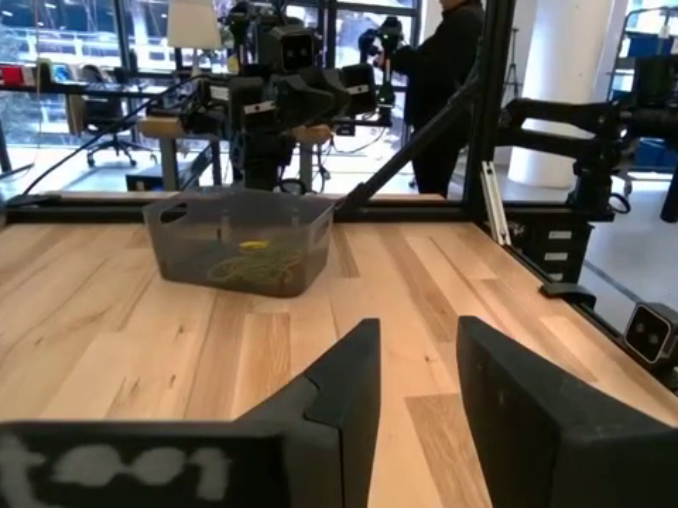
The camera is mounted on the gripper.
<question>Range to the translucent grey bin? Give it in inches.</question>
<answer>19.0</answer>
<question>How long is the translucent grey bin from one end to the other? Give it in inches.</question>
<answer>7.7</answer>
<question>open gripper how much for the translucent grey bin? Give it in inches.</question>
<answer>4.3</answer>
